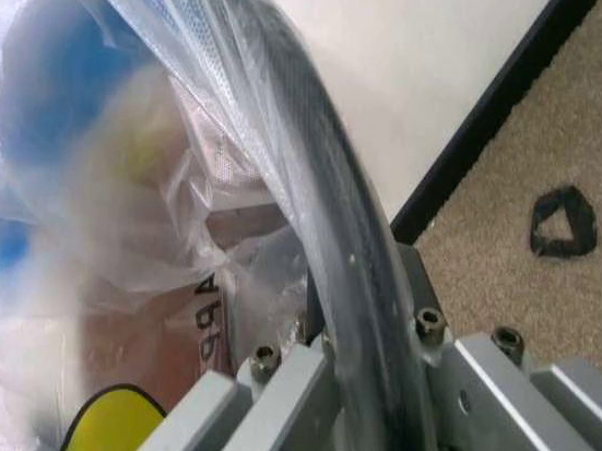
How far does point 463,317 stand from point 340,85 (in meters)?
0.252

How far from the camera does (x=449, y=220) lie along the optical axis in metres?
0.474

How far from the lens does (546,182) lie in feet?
1.275

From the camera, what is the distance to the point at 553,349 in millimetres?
336

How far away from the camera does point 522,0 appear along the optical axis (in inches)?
15.38

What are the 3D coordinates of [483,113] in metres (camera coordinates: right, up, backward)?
(0.229, 0.106, -0.438)

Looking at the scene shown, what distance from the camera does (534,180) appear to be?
1.309 feet

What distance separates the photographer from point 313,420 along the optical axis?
76mm

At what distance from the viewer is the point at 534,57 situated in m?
0.417

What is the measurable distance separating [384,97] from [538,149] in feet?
0.622

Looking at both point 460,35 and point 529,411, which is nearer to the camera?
point 529,411

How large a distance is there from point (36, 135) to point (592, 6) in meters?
0.542

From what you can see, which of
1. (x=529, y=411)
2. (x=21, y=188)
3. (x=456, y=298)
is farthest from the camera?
(x=456, y=298)

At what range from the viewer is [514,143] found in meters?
0.432

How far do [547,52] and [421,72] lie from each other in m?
0.164

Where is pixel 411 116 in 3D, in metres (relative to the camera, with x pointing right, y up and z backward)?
(0.133, 0.098, -0.425)

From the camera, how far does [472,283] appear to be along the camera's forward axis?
42.3cm

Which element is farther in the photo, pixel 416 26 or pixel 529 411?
pixel 416 26

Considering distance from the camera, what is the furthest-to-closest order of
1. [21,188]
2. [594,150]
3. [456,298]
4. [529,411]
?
[456,298], [594,150], [21,188], [529,411]

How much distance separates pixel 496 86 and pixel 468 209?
117mm

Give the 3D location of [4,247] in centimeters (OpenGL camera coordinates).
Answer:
(-14.1, -0.8, -17.4)

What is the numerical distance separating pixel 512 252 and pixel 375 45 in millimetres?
235
